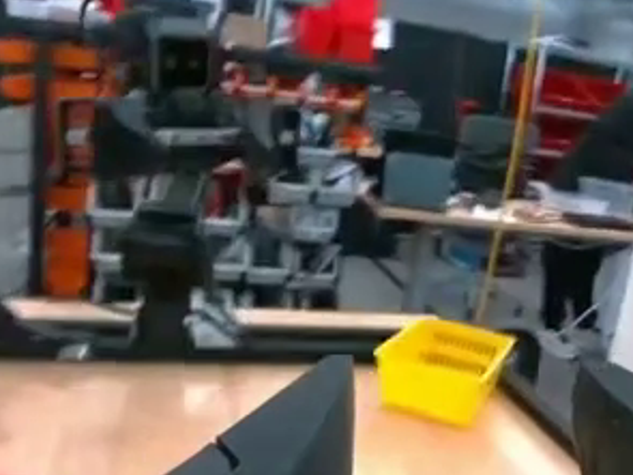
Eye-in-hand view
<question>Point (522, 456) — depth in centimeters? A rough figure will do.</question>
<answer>Its depth is about 61 cm.</answer>
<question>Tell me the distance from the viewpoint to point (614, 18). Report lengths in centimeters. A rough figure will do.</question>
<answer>The camera is 527 cm from point (614, 18).</answer>
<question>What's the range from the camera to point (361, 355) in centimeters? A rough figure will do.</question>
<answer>Roughly 79 cm.</answer>
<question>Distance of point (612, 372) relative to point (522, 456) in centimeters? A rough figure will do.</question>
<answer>That's roughly 57 cm.</answer>
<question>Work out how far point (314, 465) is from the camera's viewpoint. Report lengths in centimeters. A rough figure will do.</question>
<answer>I'd estimate 8 cm.</answer>
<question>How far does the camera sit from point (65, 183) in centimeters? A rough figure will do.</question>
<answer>Somewhere near 265 cm.</answer>
